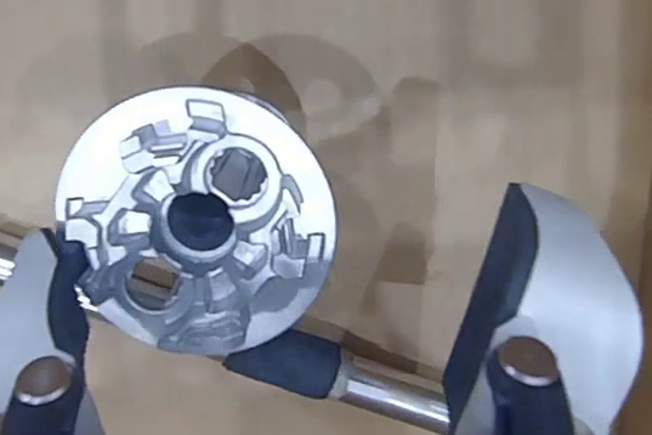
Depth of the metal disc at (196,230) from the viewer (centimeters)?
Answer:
12.6 centimeters
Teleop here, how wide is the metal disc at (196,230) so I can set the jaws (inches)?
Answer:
2.0 inches
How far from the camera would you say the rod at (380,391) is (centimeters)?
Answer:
18.3 centimeters
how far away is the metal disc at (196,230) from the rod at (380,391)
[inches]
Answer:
3.6 inches
